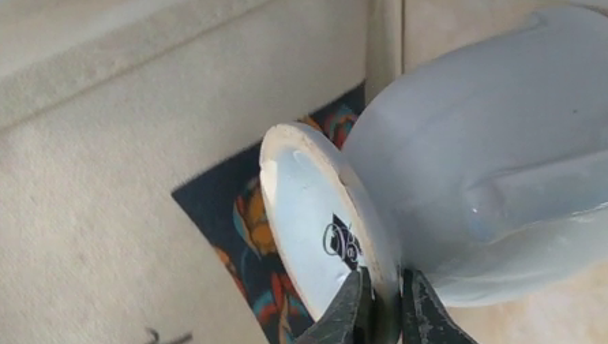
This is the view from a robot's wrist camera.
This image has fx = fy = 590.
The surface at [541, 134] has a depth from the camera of 14.1 cm.
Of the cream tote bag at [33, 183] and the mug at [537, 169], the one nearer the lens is the mug.
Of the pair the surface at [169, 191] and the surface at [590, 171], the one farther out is the surface at [169, 191].
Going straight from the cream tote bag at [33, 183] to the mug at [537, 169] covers 13.6 cm.
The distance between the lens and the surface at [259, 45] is 22.0 cm.
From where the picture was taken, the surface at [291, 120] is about 21.5 cm away.
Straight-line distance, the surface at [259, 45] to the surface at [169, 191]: 6.8 cm.
